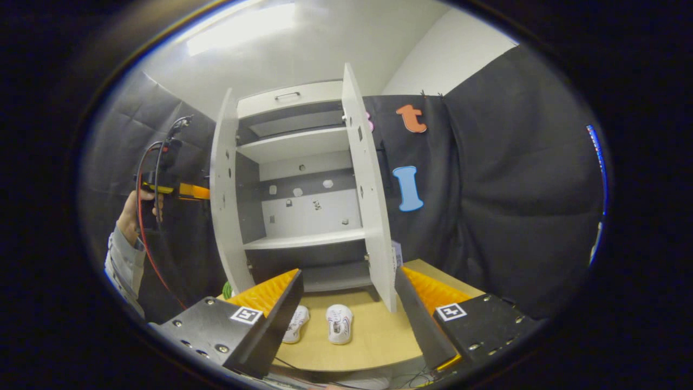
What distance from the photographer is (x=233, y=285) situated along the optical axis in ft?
1.184

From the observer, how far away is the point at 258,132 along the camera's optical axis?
777 millimetres

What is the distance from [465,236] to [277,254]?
120.8 centimetres

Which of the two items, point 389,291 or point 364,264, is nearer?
point 389,291

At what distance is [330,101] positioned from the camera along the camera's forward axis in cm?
63.6

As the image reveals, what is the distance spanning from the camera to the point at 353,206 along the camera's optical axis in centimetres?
87.0

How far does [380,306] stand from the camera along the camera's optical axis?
0.498m

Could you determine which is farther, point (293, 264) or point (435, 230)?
point (435, 230)

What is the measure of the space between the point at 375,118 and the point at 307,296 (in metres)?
1.278

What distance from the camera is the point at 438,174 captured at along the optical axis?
40.58 inches

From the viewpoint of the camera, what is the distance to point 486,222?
2.715ft

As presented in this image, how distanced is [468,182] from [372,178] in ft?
3.219

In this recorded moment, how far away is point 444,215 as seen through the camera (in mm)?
1036

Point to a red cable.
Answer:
[144, 238]

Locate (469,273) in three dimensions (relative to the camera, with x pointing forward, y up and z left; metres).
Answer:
(0.922, -0.614, -0.887)

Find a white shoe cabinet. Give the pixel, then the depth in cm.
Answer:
(295, 145), 71.7 cm

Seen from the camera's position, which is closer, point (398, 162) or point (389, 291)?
point (389, 291)

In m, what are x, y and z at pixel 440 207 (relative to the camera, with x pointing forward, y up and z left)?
(1.013, -0.062, -0.606)

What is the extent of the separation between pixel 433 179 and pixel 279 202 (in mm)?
956
